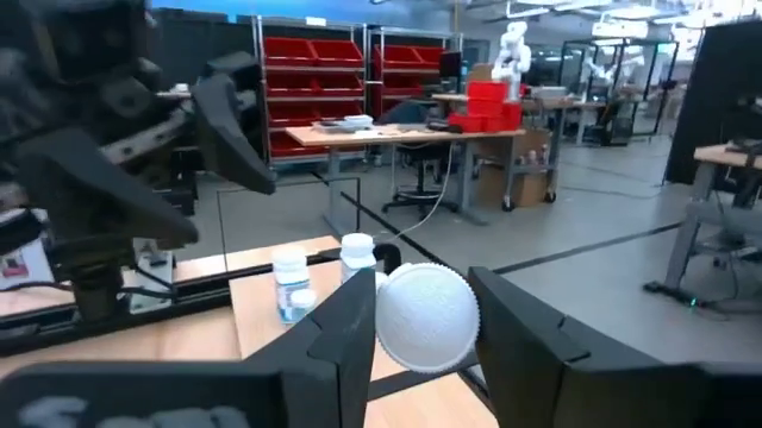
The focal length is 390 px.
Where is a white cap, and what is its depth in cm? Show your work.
Location: (426, 307)
Edge pixels: (428, 264), (428, 372)
Apparent span = 372 - 264 = 108 px
Real span ≈ 2.6 cm
Distance = focal length × real span / apparent span = 390 × 2.6 / 108 = 9.4 cm
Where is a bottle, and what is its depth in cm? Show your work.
Location: (358, 245)
Edge pixels: (341, 258), (374, 257)
Apparent span = √((374 - 341)² + (258 - 257)²) = 33 px
Real span ≈ 4.2 cm
Distance = focal length × real span / apparent span = 390 × 4.2 / 33 = 49.6 cm
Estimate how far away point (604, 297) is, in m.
2.146
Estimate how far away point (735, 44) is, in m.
3.525
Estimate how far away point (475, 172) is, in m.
3.872
